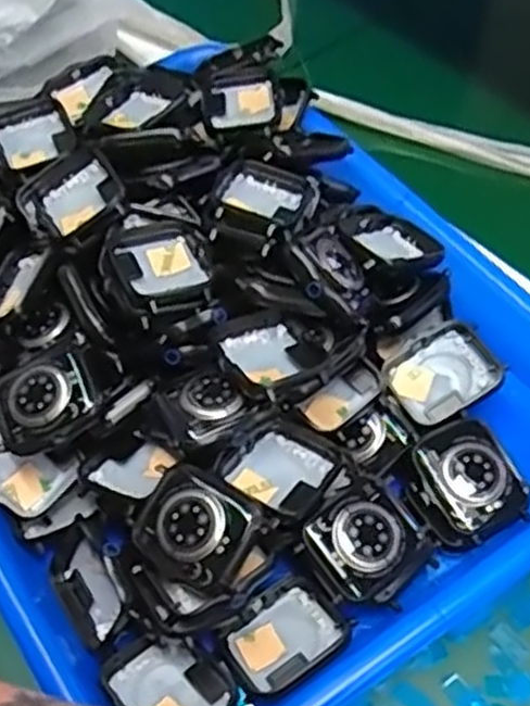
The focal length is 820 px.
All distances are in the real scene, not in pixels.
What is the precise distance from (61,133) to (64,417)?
163mm

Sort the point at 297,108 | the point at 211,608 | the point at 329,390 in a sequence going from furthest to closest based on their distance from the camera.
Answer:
1. the point at 297,108
2. the point at 329,390
3. the point at 211,608

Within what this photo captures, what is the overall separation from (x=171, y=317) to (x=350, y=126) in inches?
7.85

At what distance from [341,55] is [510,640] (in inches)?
55.33

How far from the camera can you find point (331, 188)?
395 mm

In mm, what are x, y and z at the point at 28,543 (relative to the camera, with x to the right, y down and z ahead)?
(-93, 75, 317)

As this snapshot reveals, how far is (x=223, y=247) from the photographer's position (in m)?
0.34

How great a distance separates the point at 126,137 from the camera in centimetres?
37.9

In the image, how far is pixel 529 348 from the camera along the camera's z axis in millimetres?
354

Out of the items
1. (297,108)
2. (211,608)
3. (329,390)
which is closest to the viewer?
(211,608)

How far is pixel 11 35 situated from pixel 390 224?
225mm

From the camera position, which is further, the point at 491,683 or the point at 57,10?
the point at 57,10

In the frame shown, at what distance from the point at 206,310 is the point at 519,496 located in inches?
5.56

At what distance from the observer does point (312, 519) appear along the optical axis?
11.52 inches

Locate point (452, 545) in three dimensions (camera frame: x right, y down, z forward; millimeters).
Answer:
(72, 75, 313)

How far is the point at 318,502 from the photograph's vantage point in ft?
0.97

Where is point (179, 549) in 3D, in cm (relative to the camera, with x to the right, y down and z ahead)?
(-3.0, 6.9, 28.1)

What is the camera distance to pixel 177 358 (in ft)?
1.09

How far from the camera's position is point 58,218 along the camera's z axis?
1.223 feet

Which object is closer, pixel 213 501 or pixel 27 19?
pixel 213 501

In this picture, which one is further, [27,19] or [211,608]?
[27,19]

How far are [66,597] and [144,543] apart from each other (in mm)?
47

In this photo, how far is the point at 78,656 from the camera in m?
0.30
